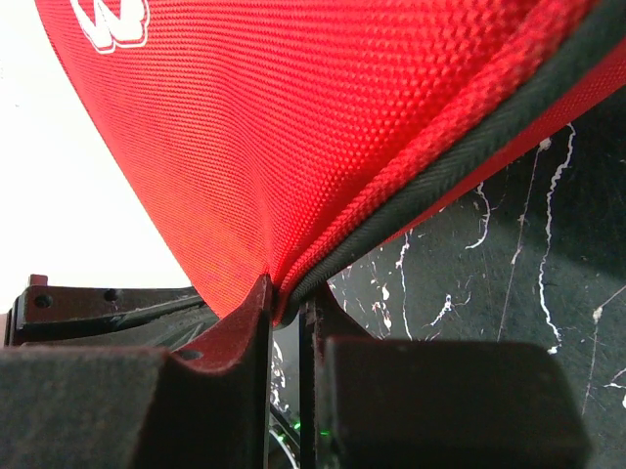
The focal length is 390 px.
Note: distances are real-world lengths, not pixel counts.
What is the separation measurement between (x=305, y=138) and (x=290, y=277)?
45 mm

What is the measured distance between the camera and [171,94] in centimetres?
12.2

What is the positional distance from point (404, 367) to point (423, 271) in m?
0.17

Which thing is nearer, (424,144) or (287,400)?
(424,144)

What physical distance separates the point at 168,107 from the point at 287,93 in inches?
2.46

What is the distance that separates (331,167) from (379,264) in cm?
15.2

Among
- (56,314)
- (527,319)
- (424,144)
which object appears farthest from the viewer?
(56,314)

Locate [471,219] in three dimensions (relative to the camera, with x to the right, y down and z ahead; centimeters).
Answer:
(6.8, -0.8, 16.4)

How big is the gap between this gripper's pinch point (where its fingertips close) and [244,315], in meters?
0.05

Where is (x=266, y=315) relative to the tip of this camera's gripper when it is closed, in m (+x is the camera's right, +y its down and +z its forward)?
(-0.004, 0.003, -0.049)

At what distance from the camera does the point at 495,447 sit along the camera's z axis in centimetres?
2.9

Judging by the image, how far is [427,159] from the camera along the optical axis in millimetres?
66

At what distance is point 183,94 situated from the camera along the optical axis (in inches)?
4.61

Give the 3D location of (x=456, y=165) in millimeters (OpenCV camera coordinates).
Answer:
(24, -12, 65)

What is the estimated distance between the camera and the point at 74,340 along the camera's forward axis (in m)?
0.20

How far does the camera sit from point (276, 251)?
11.6 centimetres

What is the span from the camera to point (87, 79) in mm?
168

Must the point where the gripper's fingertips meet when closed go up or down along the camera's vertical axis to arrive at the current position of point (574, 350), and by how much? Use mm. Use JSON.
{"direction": "down", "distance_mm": 27}

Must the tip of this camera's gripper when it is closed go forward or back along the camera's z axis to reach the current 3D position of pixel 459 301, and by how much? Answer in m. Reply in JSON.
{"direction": "forward", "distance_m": 0.039}

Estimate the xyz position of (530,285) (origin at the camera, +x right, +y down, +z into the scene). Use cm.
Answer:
(8.8, 1.9, 15.4)

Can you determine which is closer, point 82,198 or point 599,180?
point 599,180

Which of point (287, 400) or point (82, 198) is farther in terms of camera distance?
point (82, 198)

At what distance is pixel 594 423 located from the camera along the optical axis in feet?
0.51

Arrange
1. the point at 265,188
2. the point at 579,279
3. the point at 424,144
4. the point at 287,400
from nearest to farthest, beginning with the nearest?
the point at 424,144
the point at 265,188
the point at 579,279
the point at 287,400

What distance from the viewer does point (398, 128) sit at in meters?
0.07

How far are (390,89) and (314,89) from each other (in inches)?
0.72
